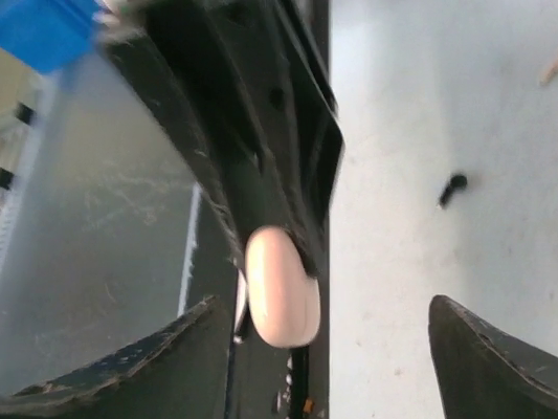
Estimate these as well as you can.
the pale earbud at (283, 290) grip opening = 3.1 cm
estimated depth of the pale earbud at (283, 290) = 18.7 cm
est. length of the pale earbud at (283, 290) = 5.1 cm
